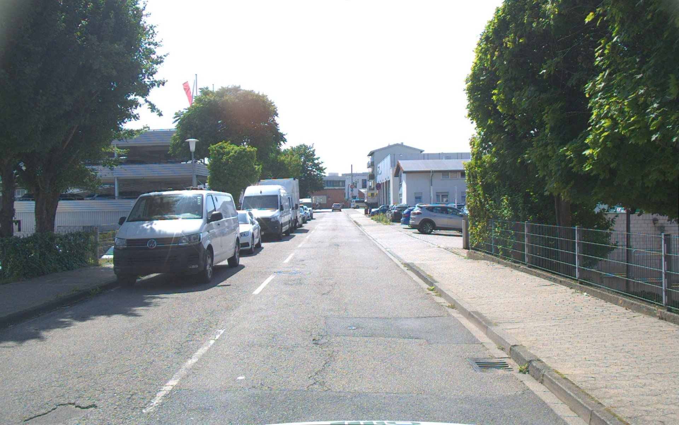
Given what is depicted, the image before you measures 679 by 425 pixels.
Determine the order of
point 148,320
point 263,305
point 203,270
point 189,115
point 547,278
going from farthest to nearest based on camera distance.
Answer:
point 189,115, point 203,270, point 547,278, point 263,305, point 148,320

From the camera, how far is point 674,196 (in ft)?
31.8

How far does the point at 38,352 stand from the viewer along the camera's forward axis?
21.3ft

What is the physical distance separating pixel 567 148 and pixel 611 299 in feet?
8.28

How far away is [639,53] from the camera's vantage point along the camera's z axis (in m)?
8.29

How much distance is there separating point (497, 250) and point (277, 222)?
45.9 feet

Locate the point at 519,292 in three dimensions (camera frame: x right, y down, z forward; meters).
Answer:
(2.94, 1.33, 9.64)

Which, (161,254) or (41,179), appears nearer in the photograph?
(161,254)

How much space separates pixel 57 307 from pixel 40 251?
408cm

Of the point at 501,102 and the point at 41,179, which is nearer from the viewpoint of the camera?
the point at 501,102

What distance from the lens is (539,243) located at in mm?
12498

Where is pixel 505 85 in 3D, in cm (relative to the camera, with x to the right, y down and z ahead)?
(326, -239, 1161)

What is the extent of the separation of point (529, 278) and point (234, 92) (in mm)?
42990

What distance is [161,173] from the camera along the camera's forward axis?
54695mm

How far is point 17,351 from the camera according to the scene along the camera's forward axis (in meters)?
6.52

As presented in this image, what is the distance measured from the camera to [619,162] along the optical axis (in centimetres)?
840

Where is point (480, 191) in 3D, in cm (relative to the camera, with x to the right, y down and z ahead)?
(354, -45, 1491)

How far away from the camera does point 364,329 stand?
7.31 m

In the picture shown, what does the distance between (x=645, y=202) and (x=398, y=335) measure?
20.0ft

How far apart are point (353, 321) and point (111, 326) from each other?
3.30 metres

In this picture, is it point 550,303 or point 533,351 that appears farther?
point 550,303

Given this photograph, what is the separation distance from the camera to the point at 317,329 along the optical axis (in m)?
7.30

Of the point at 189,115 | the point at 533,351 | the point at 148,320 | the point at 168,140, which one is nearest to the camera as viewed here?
the point at 533,351
